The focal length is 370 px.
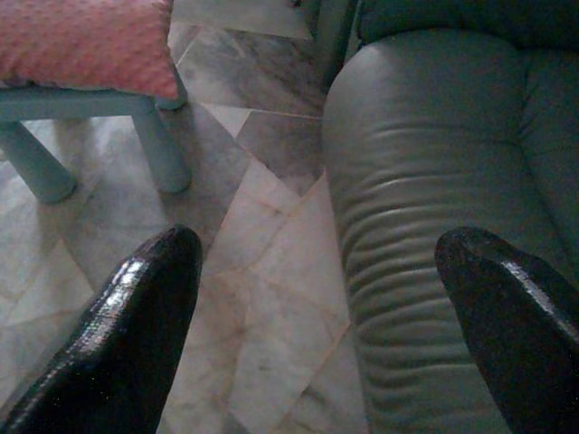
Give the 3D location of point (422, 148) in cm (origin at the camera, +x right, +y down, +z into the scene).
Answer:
(14.9, -7.0, 41.3)

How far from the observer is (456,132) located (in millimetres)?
422

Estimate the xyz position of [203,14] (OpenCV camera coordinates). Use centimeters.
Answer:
(-27.3, -62.3, 117.0)

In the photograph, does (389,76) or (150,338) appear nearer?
(150,338)

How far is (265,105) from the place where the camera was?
3.346 ft

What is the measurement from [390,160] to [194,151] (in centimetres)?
63.3

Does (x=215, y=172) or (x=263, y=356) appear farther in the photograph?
(x=215, y=172)

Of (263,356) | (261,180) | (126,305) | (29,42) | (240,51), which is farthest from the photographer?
(240,51)

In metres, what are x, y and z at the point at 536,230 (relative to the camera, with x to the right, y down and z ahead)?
(0.264, 0.021, 0.392)

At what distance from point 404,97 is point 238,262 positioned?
0.516 meters

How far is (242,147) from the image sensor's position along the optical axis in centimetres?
95.0

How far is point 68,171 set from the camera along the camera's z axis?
2.746 ft

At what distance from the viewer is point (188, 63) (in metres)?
1.068

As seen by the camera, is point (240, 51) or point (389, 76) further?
point (240, 51)

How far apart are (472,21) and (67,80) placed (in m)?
0.586

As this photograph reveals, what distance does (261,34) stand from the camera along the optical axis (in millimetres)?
1149

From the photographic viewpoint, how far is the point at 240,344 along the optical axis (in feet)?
2.422

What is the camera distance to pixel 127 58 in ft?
1.853

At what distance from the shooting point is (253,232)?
2.788 ft

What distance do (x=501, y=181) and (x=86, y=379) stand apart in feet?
1.460

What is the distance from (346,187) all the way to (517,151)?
0.687 feet

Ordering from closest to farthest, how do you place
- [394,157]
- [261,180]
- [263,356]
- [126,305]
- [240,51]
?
[126,305] → [394,157] → [263,356] → [261,180] → [240,51]

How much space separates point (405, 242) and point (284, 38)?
3.158 ft
